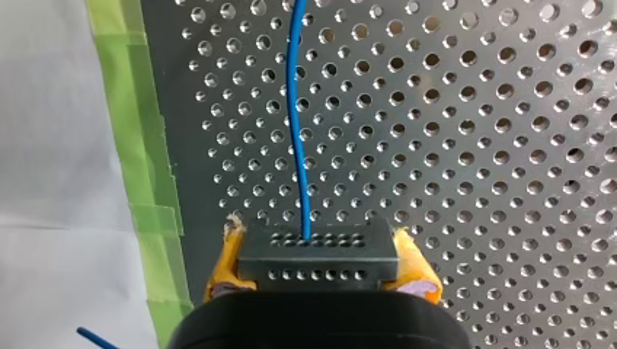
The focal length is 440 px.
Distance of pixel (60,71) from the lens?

Pixel (60,71) sits about 31.9 cm away.

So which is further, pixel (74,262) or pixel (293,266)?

Pixel (74,262) is the more distant one.

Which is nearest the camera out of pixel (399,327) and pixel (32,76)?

Pixel (399,327) sits closer.

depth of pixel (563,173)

Depth: 26.3 cm.

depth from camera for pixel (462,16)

Somewhere near 24.2 cm.

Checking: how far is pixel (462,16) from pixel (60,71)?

27.6 cm

